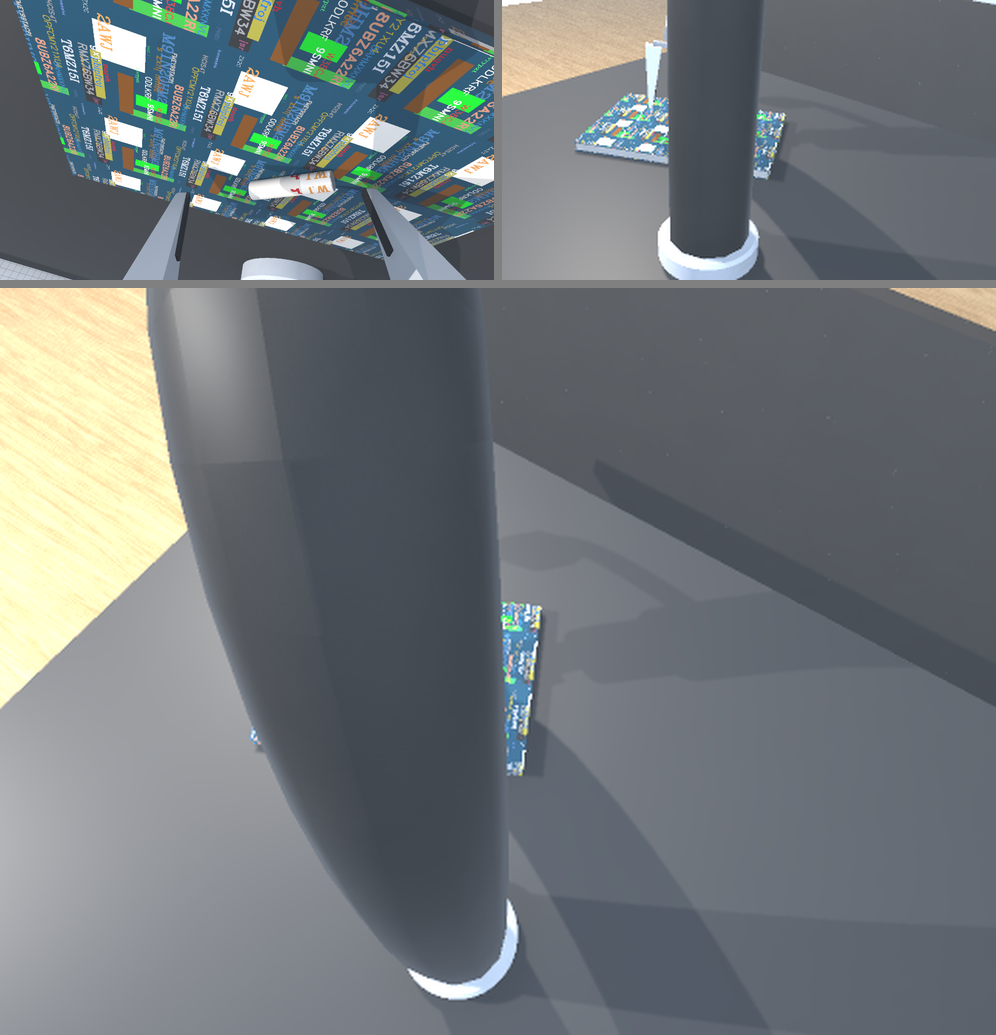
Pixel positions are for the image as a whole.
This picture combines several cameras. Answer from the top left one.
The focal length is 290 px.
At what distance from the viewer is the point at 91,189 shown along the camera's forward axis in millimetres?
231

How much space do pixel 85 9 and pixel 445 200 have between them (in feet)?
0.588

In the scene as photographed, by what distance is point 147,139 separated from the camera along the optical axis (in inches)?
5.71

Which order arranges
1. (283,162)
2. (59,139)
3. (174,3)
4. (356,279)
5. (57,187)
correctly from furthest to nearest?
1. (356,279)
2. (57,187)
3. (59,139)
4. (283,162)
5. (174,3)

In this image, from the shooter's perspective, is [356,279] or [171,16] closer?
[171,16]

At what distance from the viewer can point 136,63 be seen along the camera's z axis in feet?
0.356

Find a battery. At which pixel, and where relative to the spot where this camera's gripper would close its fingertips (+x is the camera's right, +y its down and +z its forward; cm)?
[292,186], offset (0.9, -0.1, 1.3)

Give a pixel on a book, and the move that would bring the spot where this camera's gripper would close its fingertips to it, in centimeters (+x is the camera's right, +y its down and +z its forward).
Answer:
(276,107), offset (-0.2, -3.7, -1.6)

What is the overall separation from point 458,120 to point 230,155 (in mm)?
96

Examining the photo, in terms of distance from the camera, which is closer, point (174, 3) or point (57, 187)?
point (174, 3)

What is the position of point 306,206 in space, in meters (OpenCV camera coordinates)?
(0.036, 0.041, 0.175)

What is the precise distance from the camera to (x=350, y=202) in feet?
0.535

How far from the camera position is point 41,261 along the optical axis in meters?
0.485

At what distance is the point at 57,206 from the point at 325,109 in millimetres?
272

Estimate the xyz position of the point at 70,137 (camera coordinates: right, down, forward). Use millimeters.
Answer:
(-95, -1, 155)

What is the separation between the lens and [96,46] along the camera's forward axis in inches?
4.13

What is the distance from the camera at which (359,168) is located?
13.8cm

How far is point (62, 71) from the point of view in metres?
0.117

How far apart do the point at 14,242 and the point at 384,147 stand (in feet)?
1.654
